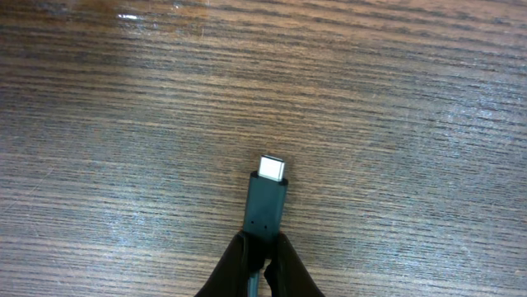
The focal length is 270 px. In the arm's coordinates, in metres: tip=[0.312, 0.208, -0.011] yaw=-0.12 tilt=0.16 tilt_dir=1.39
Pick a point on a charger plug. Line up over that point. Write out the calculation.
Charger plug: pixel (268, 202)
Spot straight below the gripper: (260, 245)
Error right in the image: about 0.002 m
Error up in the image: about 0.019 m
Image right, in the arm's axes = (cos(yaw), sin(yaw)) = (cos(-0.12), sin(-0.12)) = (0.993, -0.120)
Image up, in the arm's axes = (-sin(yaw), cos(yaw)) = (0.120, 0.993)
Move = error right * image right + error up * image up = 0.002 * (0.993, -0.120) + 0.019 * (0.120, 0.993) = (0.004, 0.019) m
Target = tip + move = (0.312, 0.208) + (0.004, 0.019) = (0.316, 0.227) m
Length of the move = sqrt(0.004^2 + 0.019^2) = 0.019 m
Lined up before moving (within 0.02 m)? 0.019 < 0.02, so yes
